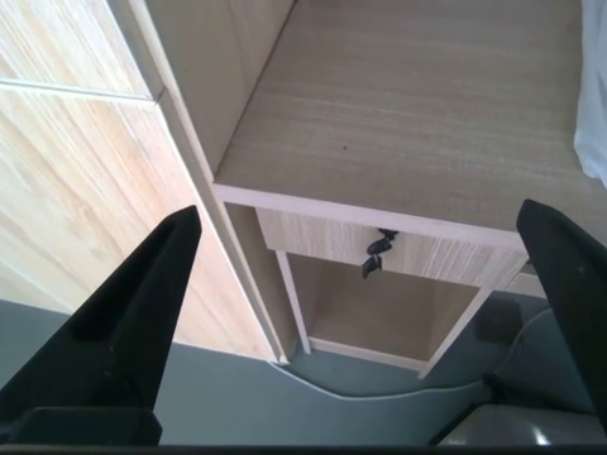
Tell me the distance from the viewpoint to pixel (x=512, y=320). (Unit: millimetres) 1041 mm
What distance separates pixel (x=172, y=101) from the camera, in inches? 13.0 in
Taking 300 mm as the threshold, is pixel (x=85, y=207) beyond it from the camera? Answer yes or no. Yes
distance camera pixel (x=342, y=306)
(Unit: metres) 0.967 m
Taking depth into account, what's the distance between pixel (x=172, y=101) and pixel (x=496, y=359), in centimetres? 97.8 cm
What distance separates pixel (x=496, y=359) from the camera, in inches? 39.1 in
